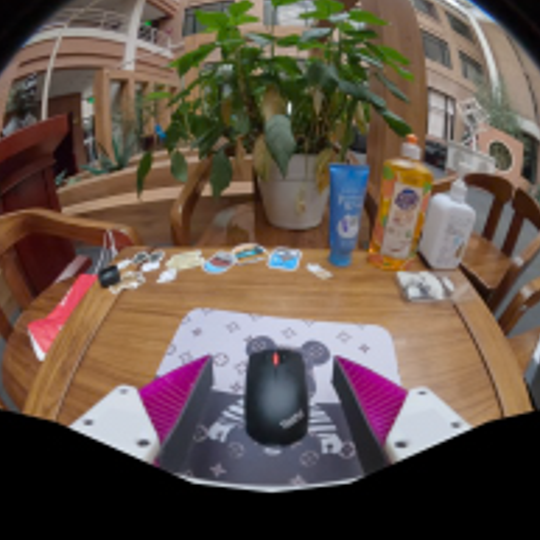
| 3D distance between the point at (463,342) and the point at (152,242) | 1.64 m |
| camera proximity the point at (135,96) vs the point at (169,256) | The point at (169,256) |
| Distance (the point at (135,96), the point at (432,289)) | 6.91 m |
